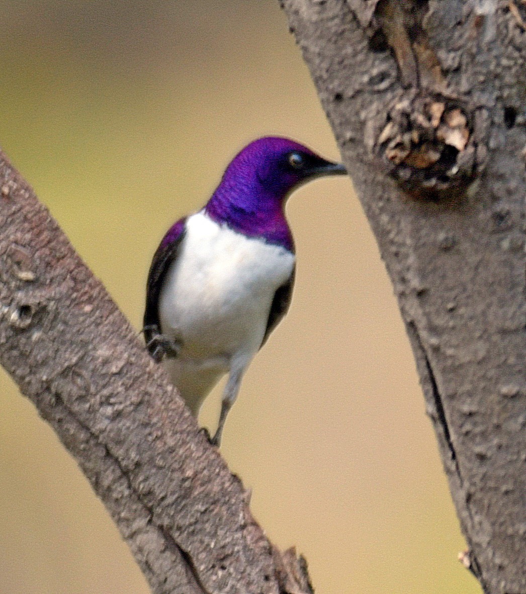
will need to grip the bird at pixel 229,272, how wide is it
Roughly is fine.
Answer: Something like 0.06 m.
